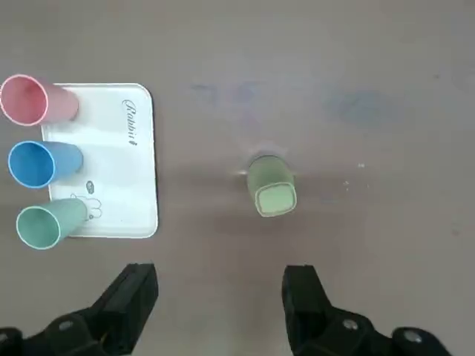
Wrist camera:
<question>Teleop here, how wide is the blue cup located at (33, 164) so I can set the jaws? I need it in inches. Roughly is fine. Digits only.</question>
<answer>3</answer>
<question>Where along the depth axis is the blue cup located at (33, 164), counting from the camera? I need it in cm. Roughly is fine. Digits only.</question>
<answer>51</answer>
